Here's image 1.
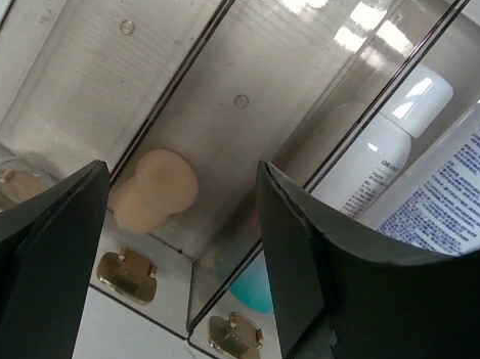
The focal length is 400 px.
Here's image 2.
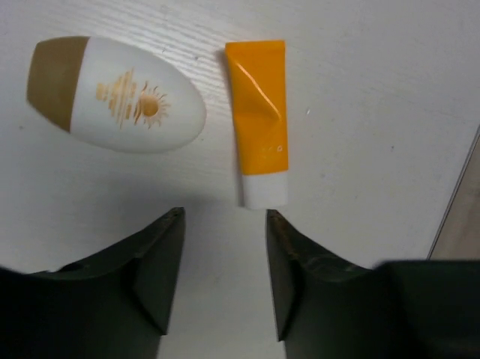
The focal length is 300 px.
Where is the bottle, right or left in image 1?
right
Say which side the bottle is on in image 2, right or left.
left
